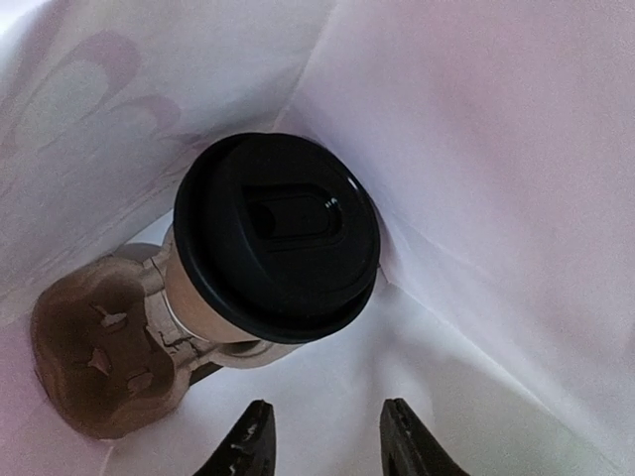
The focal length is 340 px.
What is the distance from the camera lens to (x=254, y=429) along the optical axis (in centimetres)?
7.2

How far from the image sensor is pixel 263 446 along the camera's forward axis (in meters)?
0.073

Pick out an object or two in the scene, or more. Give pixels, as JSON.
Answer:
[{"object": "takeout coffee", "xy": [277, 238]}, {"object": "coffee cup", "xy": [198, 322]}, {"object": "cardboard carrier", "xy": [100, 357]}]

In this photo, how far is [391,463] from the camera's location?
0.077 m
